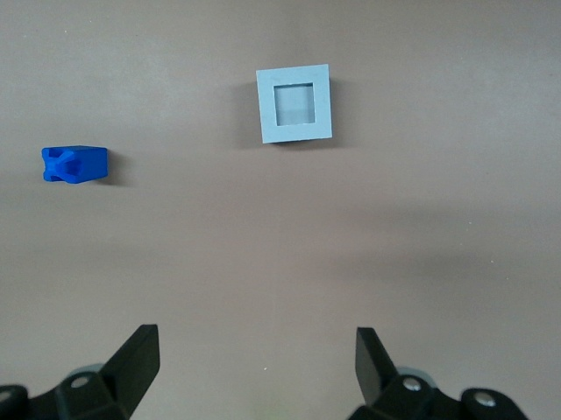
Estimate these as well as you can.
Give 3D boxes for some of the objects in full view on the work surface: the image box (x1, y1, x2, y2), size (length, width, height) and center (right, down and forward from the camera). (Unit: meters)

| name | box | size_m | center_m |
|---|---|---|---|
| blue plastic block | [42, 145, 108, 184] | [0.050, 0.049, 0.087] | [-0.292, -0.069, 0.489] |

